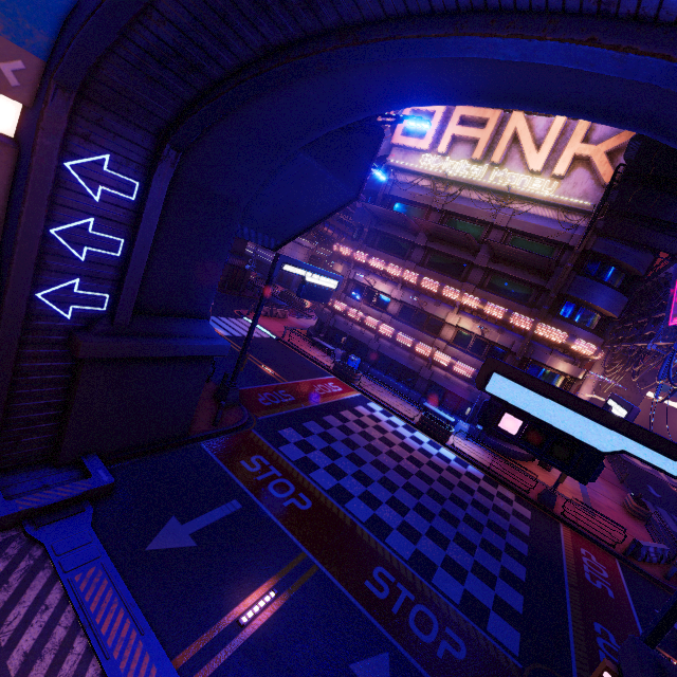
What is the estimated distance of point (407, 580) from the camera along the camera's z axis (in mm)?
10570

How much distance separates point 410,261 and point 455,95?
68.7 feet

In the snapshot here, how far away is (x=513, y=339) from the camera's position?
23.6m

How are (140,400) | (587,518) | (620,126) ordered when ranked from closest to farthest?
(620,126), (140,400), (587,518)

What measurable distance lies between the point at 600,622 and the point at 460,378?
1516 cm

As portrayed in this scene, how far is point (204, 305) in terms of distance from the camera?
1100 centimetres

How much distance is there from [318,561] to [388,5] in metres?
12.4

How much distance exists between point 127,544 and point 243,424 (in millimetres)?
6830

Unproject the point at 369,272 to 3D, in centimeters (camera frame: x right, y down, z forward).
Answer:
(272, -577, 2955)

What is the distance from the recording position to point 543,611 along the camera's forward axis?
38.1 feet

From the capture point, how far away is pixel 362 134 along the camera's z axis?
41.9ft

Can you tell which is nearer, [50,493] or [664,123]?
[664,123]

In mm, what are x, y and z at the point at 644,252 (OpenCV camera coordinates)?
(19182, -5400, 21203)

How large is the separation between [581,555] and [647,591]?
9.70 feet

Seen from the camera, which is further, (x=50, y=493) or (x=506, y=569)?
(x=506, y=569)

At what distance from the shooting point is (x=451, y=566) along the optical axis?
1190cm

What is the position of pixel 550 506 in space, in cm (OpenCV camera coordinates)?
(1191, 942, 1902)

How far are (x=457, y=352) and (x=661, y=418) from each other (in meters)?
58.4

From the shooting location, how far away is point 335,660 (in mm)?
7637

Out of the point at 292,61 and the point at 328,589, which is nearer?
the point at 292,61

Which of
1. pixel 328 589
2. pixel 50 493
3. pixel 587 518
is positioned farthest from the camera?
pixel 587 518

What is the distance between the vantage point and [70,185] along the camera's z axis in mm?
7043

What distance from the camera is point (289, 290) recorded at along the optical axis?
59.4 m
